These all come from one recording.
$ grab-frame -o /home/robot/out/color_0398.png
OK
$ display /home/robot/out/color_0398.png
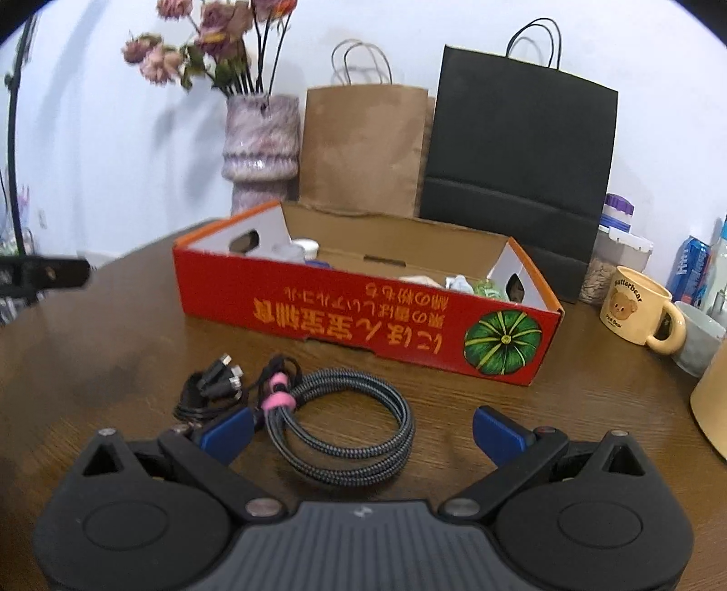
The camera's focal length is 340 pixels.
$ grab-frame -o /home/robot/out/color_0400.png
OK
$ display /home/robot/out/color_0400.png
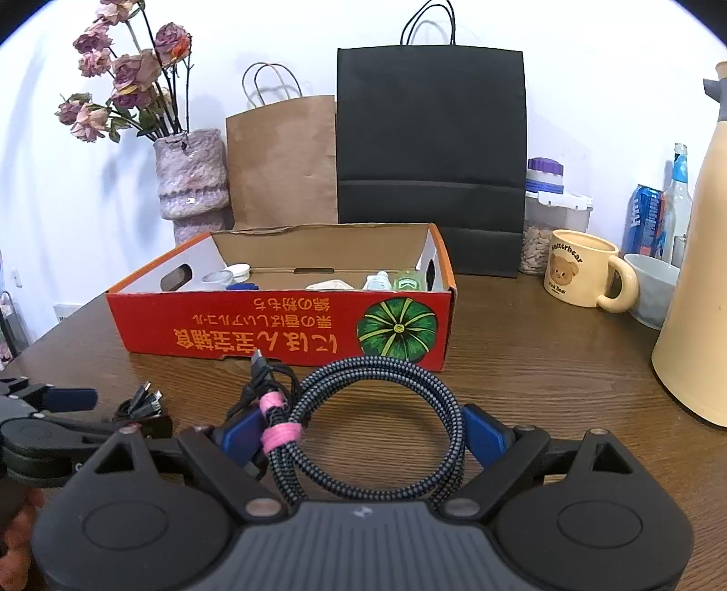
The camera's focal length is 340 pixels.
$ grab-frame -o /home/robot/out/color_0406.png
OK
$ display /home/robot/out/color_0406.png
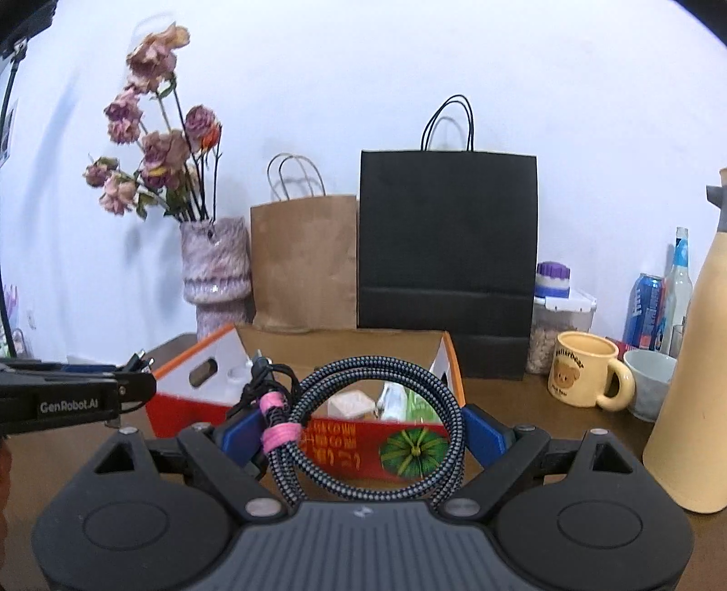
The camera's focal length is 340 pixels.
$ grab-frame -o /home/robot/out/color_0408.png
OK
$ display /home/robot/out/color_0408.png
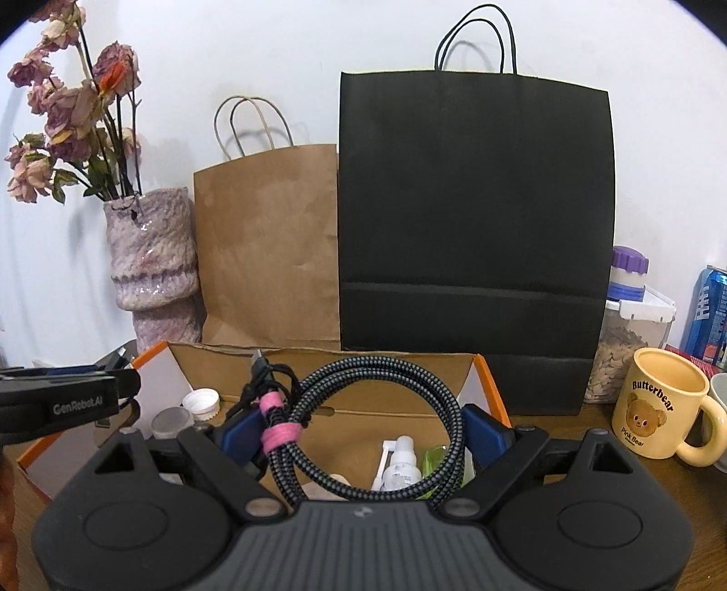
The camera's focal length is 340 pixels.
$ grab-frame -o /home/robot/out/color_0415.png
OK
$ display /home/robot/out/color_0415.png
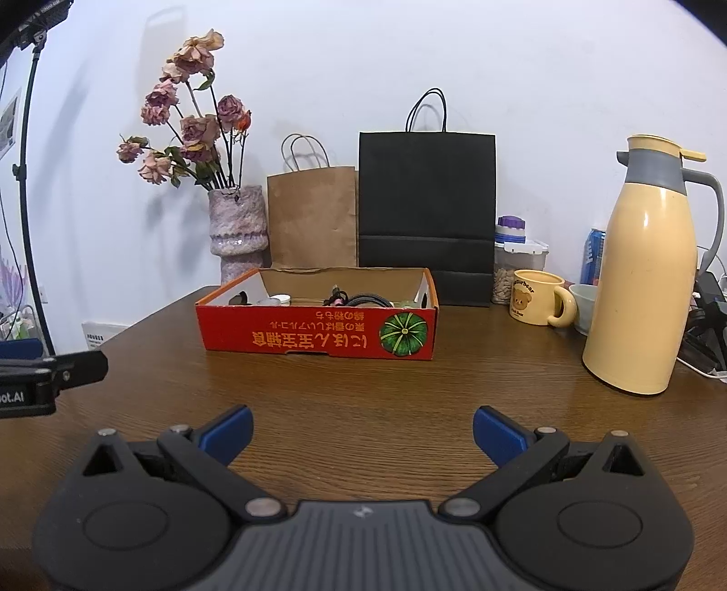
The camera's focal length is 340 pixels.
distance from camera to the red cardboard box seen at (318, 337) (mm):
434
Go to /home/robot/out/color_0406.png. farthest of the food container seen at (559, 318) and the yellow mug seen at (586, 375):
food container
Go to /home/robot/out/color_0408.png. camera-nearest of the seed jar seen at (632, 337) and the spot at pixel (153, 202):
seed jar seen at (632, 337)
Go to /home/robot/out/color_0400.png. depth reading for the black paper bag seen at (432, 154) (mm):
398
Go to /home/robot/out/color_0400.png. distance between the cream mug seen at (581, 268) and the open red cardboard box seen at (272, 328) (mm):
353
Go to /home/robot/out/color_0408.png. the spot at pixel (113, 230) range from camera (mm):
328
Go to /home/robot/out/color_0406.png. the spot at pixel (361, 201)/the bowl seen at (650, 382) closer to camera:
bowl seen at (650, 382)
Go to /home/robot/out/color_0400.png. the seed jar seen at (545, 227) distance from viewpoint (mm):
416
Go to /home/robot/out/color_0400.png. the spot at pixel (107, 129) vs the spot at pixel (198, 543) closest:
spot at pixel (198, 543)
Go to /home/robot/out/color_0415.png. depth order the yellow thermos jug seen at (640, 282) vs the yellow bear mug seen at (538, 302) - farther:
yellow bear mug
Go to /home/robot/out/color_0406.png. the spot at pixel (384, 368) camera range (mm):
152
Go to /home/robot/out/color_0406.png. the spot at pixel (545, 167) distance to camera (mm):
478
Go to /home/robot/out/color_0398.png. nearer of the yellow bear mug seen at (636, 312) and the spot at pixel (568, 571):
spot at pixel (568, 571)
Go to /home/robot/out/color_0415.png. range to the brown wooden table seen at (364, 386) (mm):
380
